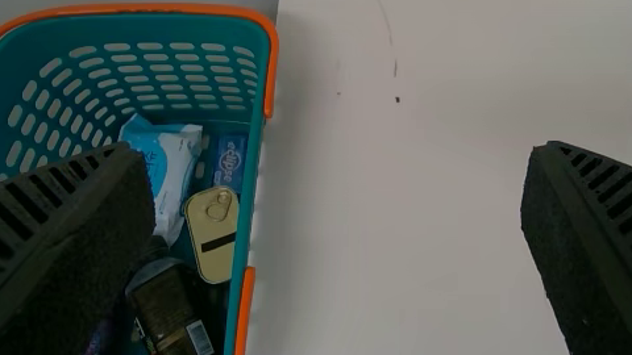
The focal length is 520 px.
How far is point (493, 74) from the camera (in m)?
0.52
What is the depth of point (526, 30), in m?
0.54
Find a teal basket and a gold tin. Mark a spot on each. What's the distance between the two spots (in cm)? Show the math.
Teal basket: pixel (246, 200), depth ~ 40.0 cm
Gold tin: pixel (213, 233), depth ~ 53.3 cm
Difference across the image ~ 8.9 cm
Depth difference = 53.3 - 40.0 = 13.3 cm
Distance = sqrt(difference across the image**2 + depth difference**2) = sqrt(8.9**2 + 13.3**2) = 16.0 cm
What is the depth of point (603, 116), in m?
0.50
